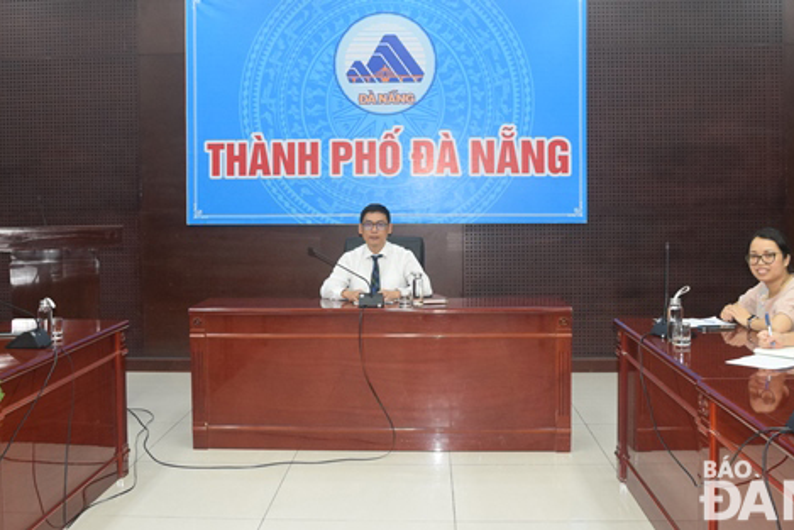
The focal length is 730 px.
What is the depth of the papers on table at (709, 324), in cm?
298.2
